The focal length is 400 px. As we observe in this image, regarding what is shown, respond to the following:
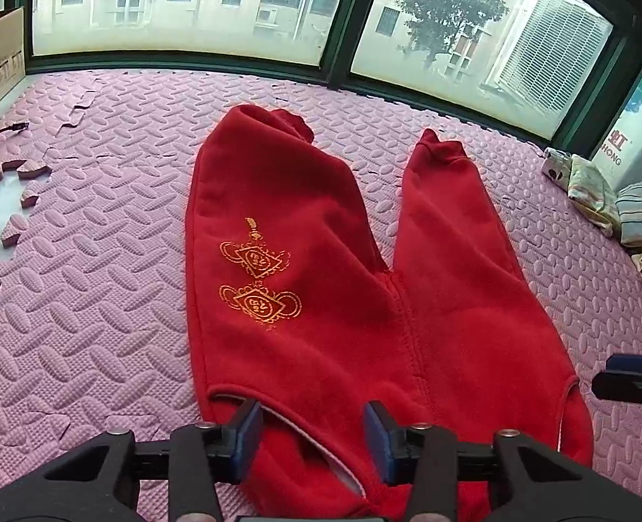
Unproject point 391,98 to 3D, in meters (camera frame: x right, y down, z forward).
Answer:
(0.135, -0.316, 0.721)

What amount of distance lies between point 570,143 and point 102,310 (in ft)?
3.286

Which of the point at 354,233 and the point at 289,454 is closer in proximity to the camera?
the point at 289,454

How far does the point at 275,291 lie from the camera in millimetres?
280

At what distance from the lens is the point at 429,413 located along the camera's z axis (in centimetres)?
22.9

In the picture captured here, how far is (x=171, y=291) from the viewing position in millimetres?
271

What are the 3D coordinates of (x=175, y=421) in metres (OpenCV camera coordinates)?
(-0.083, 0.089, 0.203)

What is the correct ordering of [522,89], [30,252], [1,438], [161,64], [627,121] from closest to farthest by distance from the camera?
[1,438]
[30,252]
[161,64]
[522,89]
[627,121]

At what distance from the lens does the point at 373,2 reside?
0.611 meters

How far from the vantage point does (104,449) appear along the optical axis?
78mm

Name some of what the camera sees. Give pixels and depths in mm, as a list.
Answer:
- pink foam mat [107,278]: 264 mm

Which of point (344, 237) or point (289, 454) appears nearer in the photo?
point (289, 454)

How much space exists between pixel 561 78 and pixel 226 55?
737 millimetres

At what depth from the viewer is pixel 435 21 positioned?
2.130 ft

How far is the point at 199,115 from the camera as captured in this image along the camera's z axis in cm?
47.4

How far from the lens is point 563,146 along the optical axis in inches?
32.79

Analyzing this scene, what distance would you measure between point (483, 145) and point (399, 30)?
268mm

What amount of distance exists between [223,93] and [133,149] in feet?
0.661
